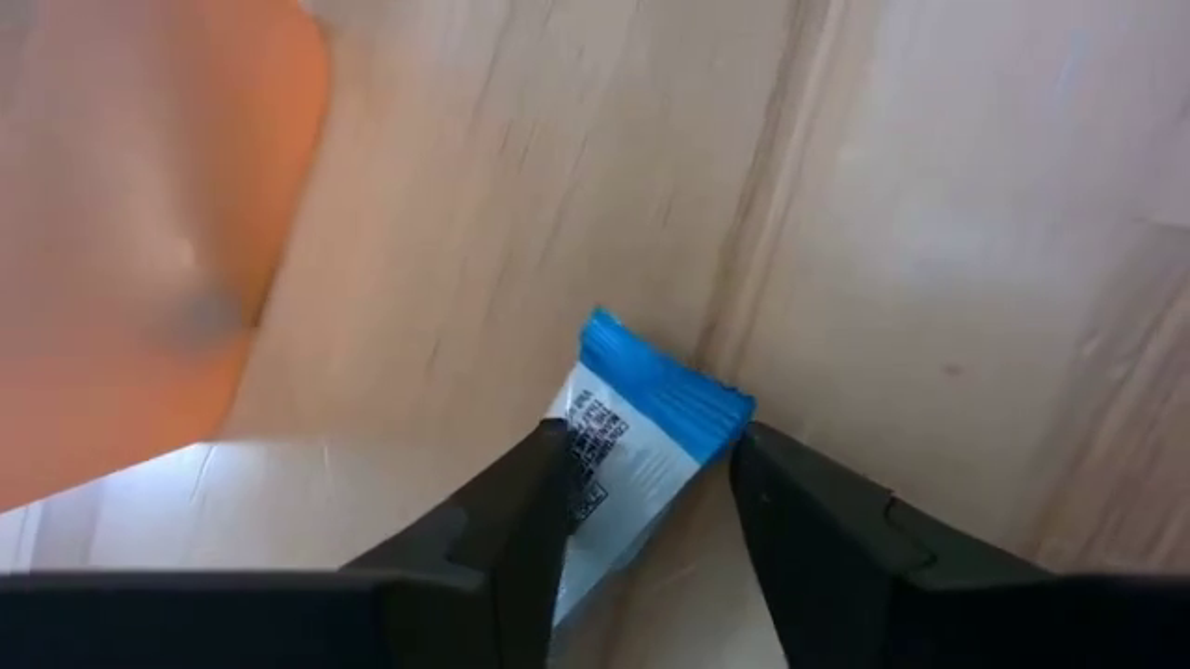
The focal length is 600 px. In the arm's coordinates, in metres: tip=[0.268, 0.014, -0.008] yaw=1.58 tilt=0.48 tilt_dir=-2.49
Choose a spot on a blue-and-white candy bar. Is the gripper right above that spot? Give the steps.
Blue-and-white candy bar: at (640, 437)
Where the gripper would land: (655, 445)
Offset right in the image: about 0.000 m
Offset up in the image: about 0.002 m
Image right, in the arm's axes = (cos(yaw), sin(yaw)) = (cos(1.58), sin(1.58)) = (-0.009, 1.000)
Image up, in the arm's axes = (-sin(yaw), cos(yaw)) = (-1.000, -0.009)
Move = offset right * image right + offset up * image up = 0.000 * (-0.009, 1.000) + 0.002 * (-1.000, -0.009) = (-0.002, 0.000) m
New position = tip + move = (0.268, 0.014) + (-0.002, 0.000) = (0.266, 0.014) m
Length of the move = sqrt((-0.002)^2 + 0.000^2) = 0.002 m
Lined up (within 0.02 m)? 0.002 < 0.02, so yes
